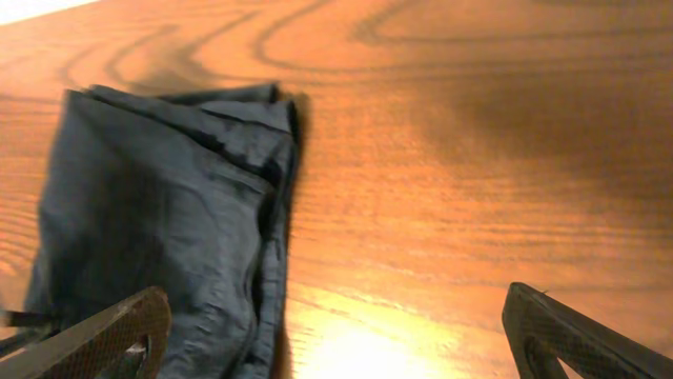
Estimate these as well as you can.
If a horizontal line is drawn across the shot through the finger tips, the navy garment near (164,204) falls above it.
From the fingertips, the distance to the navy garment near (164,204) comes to 28.0 centimetres.
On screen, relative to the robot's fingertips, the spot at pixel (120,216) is higher.
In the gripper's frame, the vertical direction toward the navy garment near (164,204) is down.
